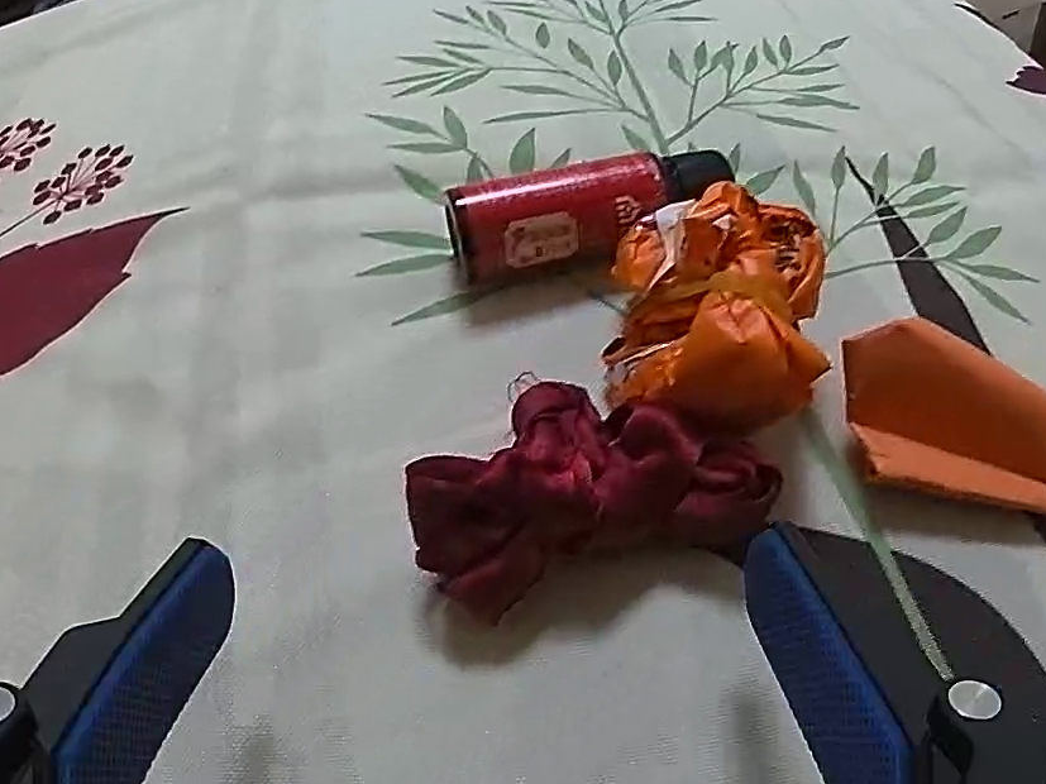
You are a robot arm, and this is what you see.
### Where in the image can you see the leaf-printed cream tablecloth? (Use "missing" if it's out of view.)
(247, 275)

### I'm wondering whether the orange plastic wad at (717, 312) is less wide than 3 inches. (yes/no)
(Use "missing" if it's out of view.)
yes

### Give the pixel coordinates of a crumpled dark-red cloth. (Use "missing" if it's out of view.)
(578, 483)

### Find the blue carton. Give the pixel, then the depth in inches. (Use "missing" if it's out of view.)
missing

